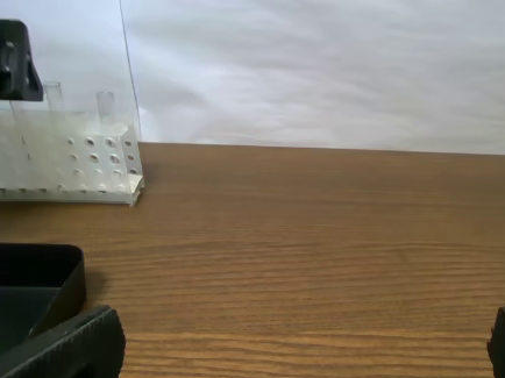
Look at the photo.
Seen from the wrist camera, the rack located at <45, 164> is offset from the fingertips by twelve inches left.
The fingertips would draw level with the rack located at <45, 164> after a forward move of twelve inches.
